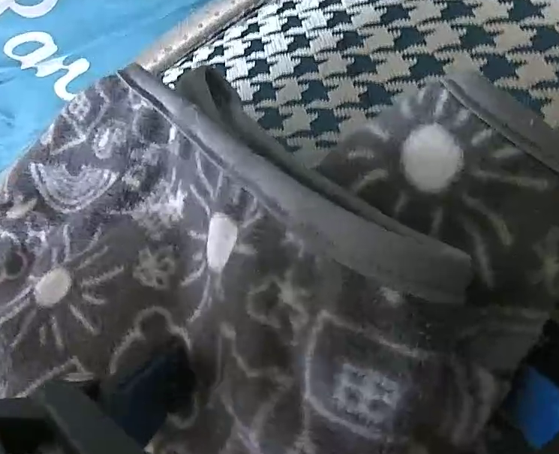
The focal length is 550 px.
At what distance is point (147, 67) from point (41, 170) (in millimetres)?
162

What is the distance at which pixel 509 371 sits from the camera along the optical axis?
0.122m

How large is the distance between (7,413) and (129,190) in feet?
0.423

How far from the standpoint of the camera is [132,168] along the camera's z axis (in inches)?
7.88

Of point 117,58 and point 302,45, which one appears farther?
point 117,58

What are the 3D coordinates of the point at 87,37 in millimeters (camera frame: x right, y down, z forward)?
(-140, -134, 369)

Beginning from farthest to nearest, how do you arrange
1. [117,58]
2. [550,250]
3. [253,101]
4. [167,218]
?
[117,58], [253,101], [167,218], [550,250]

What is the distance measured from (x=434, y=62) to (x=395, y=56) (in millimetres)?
21

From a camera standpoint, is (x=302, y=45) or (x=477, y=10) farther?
(x=302, y=45)

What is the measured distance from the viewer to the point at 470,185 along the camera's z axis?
12.0 cm

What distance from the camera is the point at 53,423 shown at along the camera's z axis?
0.259 feet

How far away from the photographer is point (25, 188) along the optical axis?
22.3 cm

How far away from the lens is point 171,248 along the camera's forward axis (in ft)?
0.584

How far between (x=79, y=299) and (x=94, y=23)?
255mm

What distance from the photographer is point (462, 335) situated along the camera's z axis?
0.391 ft

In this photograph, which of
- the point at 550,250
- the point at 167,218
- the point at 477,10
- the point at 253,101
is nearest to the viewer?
the point at 550,250

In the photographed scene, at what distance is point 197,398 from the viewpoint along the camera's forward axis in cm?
12.6

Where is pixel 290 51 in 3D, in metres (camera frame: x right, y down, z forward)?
(0.004, -0.091, 0.282)

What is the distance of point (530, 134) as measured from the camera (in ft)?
0.381

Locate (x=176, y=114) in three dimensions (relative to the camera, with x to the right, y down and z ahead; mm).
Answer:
(-35, -38, 186)

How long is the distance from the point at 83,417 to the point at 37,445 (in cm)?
1.1

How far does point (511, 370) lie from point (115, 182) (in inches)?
5.96

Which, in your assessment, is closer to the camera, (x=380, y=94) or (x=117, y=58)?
(x=380, y=94)
